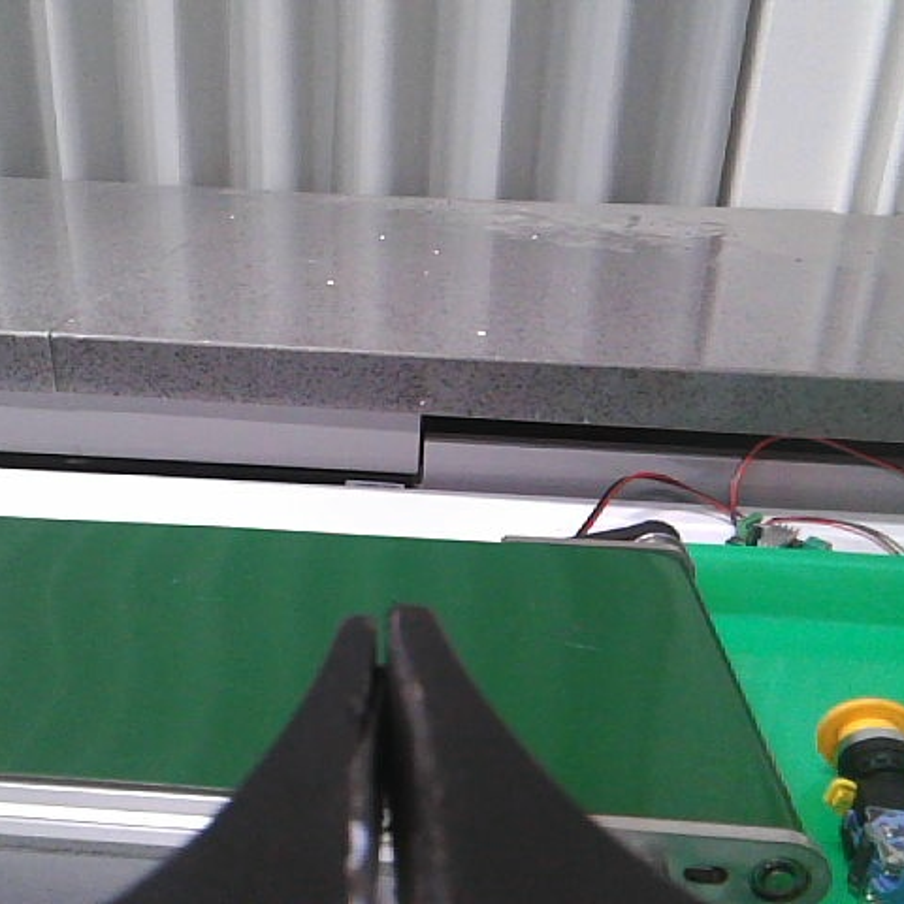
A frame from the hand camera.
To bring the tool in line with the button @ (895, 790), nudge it right.
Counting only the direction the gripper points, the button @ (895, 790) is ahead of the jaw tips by 14 cm.
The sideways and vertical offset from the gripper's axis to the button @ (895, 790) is 17 cm right and 14 cm down.
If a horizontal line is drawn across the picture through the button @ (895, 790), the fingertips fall above it.
